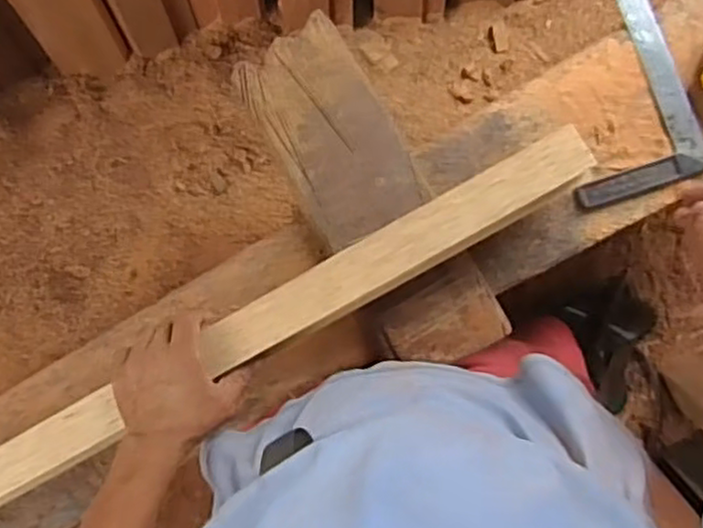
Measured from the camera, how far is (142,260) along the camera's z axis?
38.41 inches

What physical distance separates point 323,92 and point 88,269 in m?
0.471

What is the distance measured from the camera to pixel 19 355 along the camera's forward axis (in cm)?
93.7

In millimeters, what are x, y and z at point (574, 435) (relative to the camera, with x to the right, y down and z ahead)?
(161, 126, 543)

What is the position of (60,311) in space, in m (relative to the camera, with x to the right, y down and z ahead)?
(-0.414, 0.065, 0.953)

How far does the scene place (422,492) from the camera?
1.232ft

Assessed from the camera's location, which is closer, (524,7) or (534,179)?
(534,179)

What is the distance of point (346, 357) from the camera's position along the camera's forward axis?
75.1 cm

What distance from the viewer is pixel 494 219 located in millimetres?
629

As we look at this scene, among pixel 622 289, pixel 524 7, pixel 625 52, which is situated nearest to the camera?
pixel 625 52

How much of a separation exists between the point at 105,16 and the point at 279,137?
14.20 inches

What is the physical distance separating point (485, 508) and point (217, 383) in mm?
339

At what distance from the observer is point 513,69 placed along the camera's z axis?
3.559ft

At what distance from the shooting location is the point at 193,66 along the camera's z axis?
1.005 metres

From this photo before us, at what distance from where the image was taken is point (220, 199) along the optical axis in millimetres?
1001

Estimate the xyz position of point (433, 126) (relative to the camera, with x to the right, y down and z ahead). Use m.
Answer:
(0.114, -0.202, 1.028)

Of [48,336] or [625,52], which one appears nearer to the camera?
[625,52]

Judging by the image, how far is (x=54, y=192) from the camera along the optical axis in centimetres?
96.2

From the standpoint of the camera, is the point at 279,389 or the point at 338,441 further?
the point at 279,389

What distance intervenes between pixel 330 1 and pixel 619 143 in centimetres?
43.4

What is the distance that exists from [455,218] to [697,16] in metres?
0.337

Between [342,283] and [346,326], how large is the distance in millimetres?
114

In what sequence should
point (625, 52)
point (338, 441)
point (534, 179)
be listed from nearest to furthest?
1. point (338, 441)
2. point (534, 179)
3. point (625, 52)
